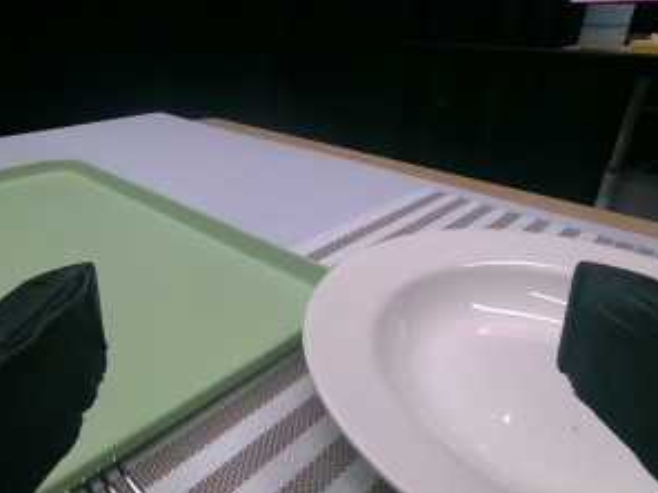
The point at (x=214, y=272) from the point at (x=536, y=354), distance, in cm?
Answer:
Approximately 17.9 cm.
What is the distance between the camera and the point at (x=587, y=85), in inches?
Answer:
Close to 67.5 in.
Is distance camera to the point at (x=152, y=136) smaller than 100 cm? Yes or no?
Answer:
yes
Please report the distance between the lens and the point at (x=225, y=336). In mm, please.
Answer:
The point at (x=225, y=336) sits about 233 mm away.
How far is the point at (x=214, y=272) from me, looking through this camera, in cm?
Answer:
Looks like 29.0 cm.
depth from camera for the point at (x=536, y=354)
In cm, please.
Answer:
23.3 cm from the camera.
